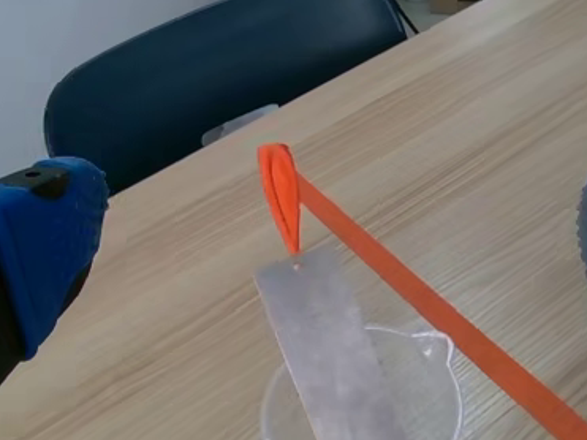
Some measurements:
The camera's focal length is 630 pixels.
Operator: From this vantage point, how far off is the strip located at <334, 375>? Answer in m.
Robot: About 0.311 m from the camera.
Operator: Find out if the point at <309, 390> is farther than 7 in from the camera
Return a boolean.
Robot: True
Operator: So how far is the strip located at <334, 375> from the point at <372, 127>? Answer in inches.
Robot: Roughly 12.9 in.
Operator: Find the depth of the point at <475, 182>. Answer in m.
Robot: It's roughly 0.502 m from the lens.
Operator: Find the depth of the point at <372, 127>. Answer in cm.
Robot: Depth: 58.8 cm.
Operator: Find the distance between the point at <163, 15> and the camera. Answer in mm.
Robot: Its depth is about 1609 mm.
